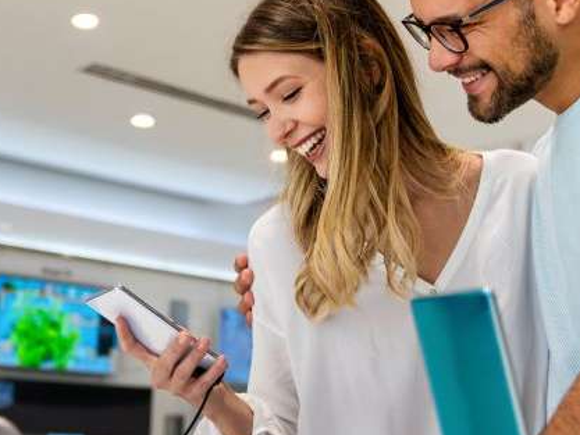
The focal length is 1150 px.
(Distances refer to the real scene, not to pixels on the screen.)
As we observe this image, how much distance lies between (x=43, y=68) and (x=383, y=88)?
423 centimetres

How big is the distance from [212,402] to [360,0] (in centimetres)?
63

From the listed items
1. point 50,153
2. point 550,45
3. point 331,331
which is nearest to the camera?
point 550,45

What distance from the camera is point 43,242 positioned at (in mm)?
7641

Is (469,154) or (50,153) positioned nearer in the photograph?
(469,154)

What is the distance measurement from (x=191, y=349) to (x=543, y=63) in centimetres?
66

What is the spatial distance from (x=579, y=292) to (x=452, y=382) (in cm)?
63

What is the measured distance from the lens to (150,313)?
5.48ft

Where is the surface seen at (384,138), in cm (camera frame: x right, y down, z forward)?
(13, -11, 161)

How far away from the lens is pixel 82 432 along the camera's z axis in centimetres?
747

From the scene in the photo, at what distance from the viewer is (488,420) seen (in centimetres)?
54

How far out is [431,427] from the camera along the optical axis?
1516mm

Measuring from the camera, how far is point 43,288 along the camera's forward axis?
7.49 meters

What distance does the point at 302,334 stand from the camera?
5.19 feet

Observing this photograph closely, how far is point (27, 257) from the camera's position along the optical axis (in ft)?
24.7

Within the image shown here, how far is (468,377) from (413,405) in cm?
101

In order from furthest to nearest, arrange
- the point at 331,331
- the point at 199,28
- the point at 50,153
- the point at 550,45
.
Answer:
1. the point at 50,153
2. the point at 199,28
3. the point at 331,331
4. the point at 550,45

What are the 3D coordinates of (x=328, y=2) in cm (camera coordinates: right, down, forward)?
(6, -32, 168)

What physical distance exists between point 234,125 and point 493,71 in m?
5.34

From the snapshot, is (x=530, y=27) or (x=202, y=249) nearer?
(x=530, y=27)

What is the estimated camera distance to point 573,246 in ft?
3.81

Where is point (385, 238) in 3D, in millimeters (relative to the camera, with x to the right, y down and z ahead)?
(124, 27, 1480)

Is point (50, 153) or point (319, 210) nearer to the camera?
point (319, 210)
